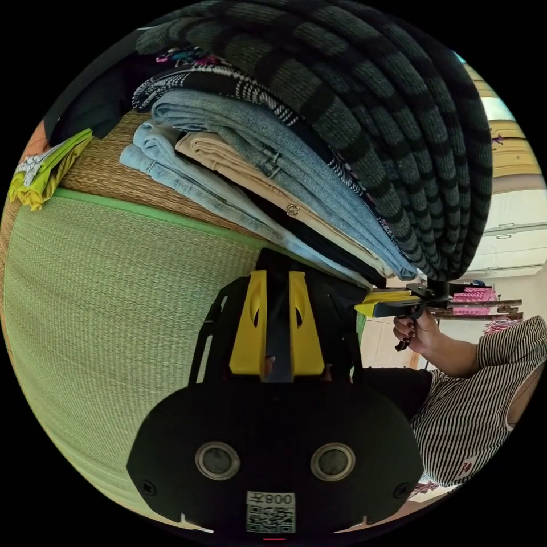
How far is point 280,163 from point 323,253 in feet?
0.53

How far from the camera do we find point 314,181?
0.13 meters

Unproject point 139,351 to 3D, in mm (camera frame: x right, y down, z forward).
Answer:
(-183, 97, 155)

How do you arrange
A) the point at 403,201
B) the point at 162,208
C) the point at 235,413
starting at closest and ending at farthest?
the point at 235,413, the point at 403,201, the point at 162,208

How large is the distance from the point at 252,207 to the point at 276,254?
0.258 ft

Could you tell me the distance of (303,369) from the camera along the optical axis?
0.06 m

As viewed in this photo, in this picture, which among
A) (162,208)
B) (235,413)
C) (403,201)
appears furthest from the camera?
(162,208)

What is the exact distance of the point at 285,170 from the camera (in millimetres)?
127

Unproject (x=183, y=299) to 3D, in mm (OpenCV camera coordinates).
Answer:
(-121, 28, 191)

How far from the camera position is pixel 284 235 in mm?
231

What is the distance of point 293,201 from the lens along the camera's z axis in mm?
172

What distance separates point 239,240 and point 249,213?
43 millimetres

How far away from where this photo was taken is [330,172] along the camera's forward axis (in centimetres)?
11.3

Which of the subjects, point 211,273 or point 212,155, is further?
point 211,273

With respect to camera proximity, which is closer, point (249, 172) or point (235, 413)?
point (235, 413)

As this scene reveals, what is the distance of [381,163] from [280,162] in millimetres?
84

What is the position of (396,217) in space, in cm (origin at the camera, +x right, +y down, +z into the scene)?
(10.0, -5.1, 10.5)

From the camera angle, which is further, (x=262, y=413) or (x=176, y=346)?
(x=176, y=346)

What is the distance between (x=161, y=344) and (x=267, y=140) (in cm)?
25.4

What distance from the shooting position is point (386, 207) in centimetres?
9.9

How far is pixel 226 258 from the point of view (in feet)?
0.72

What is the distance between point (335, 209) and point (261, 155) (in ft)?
0.30

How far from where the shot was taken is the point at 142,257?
0.16 meters
